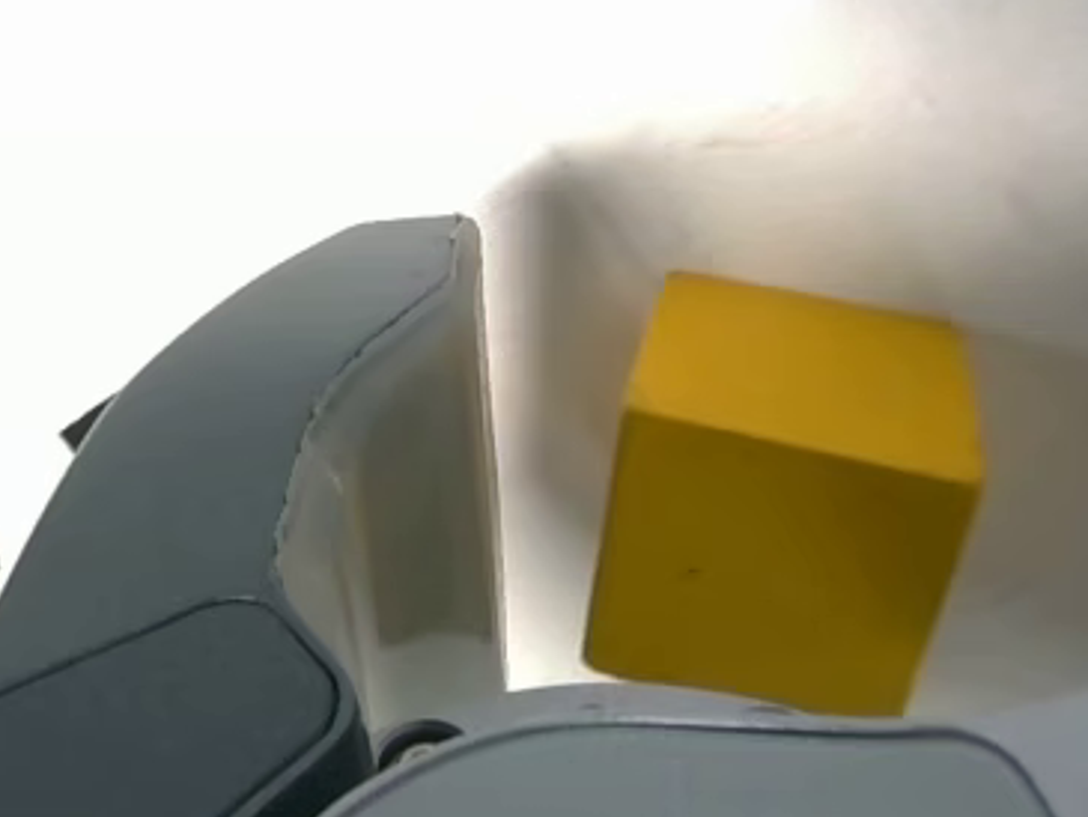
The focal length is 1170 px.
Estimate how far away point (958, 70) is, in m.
0.142
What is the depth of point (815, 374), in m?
0.141
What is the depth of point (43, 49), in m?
0.179
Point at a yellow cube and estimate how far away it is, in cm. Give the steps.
Pixel: (803, 460)
Opposite edges: (616, 468), (962, 530)
Size in pixels = √((962 - 616)² + (530 - 468)²) = 352 px
Actual size ≈ 3.8 cm
Distance = focal length · actual size / size in pixels = 1170 · 3.8 / 352 = 12.6 cm
